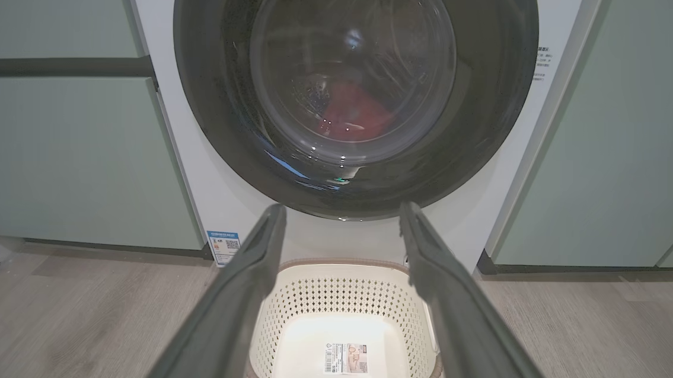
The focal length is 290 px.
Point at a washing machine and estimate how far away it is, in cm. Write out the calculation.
Pixel: (353, 82)
Edge pixels: (166, 120), (536, 120)
Size in the image = 536 - 166 = 370 px
Real size ≈ 59.4 cm
Distance from the camera = focal length × real size / size in the image = 290 × 59.4 / 370 = 46.6 cm
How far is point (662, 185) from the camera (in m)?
0.521
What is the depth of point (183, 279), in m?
0.710
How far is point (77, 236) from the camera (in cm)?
65.6
